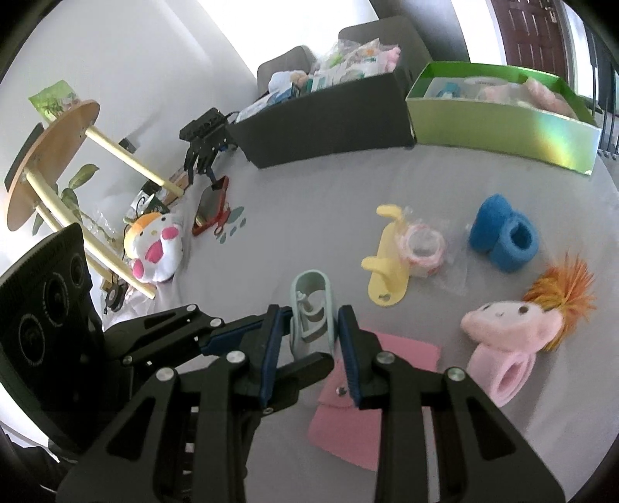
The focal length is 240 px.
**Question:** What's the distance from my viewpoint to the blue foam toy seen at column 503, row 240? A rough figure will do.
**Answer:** 13 centimetres.

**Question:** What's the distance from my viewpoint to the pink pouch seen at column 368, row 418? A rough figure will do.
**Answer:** 13 centimetres.

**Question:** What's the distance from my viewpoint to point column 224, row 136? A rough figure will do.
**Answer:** 52 centimetres.

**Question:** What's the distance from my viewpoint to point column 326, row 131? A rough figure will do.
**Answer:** 33 centimetres.

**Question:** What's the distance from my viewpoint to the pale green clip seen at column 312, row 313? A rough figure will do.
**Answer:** 12 centimetres.

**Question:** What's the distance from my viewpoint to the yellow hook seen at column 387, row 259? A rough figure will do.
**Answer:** 18 centimetres.

